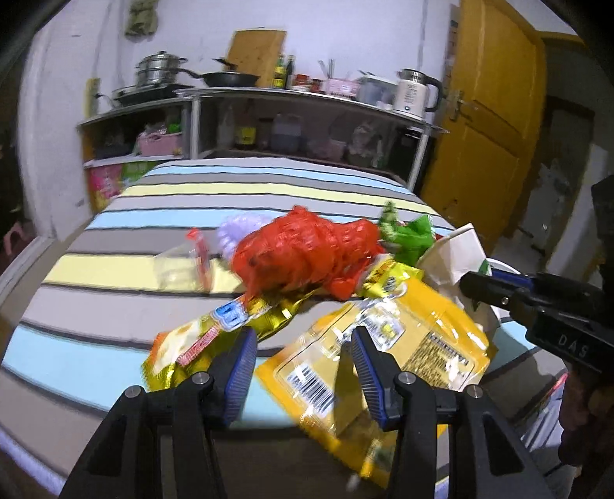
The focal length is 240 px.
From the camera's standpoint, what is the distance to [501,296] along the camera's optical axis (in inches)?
4.45

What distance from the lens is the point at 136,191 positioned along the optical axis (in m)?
0.315

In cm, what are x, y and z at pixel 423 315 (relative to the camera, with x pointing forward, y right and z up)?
(13.3, 7.3, -4.0)

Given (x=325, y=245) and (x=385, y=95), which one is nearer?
(x=325, y=245)

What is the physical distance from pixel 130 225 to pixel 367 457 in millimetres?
315

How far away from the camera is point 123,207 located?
0.267m

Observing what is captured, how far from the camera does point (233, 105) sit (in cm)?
105.7

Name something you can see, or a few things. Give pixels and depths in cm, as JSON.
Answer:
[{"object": "red plastic bag", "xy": [305, 250], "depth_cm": 13.4}, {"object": "gold wrapper", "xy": [215, 332], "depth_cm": 11.8}, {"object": "yellow snack bag", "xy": [420, 331], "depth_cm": 12.8}, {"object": "striped table", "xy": [231, 184], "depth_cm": 36.9}, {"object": "white paper bag", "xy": [453, 258], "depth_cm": 14.9}]

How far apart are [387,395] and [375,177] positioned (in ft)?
1.772

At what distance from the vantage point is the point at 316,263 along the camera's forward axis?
139 mm

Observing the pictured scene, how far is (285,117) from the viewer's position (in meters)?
1.126

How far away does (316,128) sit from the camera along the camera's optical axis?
1.282 meters

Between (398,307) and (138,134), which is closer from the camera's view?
(398,307)

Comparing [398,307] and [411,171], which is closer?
[398,307]

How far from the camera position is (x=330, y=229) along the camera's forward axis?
157 millimetres

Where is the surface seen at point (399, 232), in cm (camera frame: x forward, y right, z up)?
(20.9, 8.5, 1.6)

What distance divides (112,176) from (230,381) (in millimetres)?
1407

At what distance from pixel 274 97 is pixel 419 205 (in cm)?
84.5
